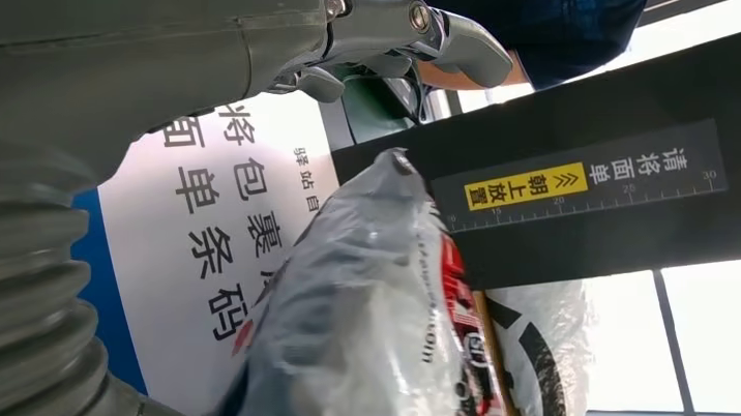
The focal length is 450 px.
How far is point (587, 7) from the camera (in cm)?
79.8
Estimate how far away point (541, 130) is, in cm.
31.6
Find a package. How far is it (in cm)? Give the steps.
Location: (540, 314)
Edges: (503, 362), (590, 352)
Apparent size = sqrt((590 - 503)^2 + (362 - 352)^2) = 88 px
Physical size ≈ 8.1 cm
Depth = focal length * physical size / apparent size = 450 * 8.1 / 88 = 41.4 cm
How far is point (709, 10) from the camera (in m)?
2.117
